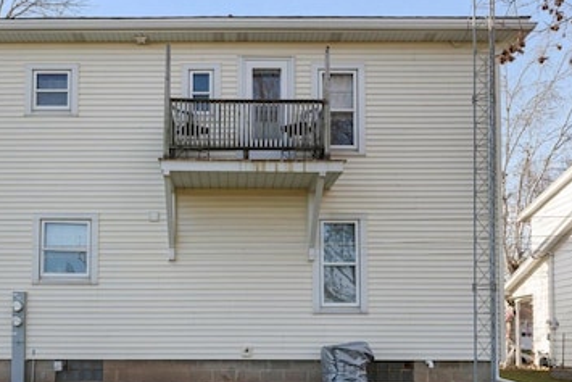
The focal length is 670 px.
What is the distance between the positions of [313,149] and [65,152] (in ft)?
13.9

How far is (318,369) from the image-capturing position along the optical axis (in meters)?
11.1

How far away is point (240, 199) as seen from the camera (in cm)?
1139

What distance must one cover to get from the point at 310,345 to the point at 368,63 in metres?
4.90

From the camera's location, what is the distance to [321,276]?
1136 cm

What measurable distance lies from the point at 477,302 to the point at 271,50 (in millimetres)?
5494

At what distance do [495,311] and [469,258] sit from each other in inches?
38.6

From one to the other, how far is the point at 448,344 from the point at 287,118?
458cm

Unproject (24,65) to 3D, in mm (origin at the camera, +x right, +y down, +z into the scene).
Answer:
(-4538, -2190, 11534)

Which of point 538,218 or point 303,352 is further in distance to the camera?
point 538,218

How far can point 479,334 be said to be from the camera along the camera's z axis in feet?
37.2

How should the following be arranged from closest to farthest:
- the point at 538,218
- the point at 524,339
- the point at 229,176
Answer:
the point at 229,176, the point at 538,218, the point at 524,339

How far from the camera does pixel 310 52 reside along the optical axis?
11.9 metres

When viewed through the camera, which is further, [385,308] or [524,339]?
[524,339]

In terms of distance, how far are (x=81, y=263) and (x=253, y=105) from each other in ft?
12.8

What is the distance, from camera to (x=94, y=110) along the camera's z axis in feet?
37.5

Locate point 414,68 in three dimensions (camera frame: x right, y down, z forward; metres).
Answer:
(2.17, -2.07, 11.95)

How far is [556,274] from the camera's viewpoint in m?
19.5

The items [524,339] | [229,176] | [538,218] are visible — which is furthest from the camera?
[524,339]

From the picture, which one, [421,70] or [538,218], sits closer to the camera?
[421,70]

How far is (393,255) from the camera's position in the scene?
450 inches

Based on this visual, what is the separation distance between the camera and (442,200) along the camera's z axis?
38.2ft

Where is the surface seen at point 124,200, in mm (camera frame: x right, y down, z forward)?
(-2732, 158, 11236)
